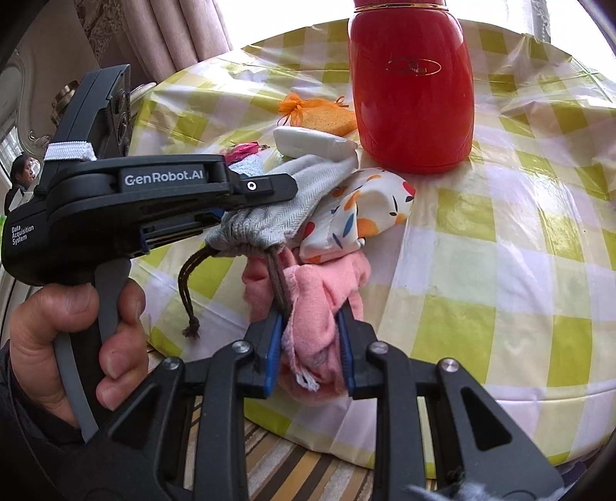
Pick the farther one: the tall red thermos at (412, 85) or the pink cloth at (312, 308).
The tall red thermos
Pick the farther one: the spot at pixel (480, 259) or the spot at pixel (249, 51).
The spot at pixel (249, 51)
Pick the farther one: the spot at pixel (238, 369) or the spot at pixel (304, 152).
The spot at pixel (304, 152)
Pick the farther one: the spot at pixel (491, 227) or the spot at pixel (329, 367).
The spot at pixel (491, 227)
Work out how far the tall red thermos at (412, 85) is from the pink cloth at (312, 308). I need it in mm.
Roughly 182 mm
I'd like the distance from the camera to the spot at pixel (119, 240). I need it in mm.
Roughly 100 mm
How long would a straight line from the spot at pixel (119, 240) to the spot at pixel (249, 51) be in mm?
Roughly 591 mm
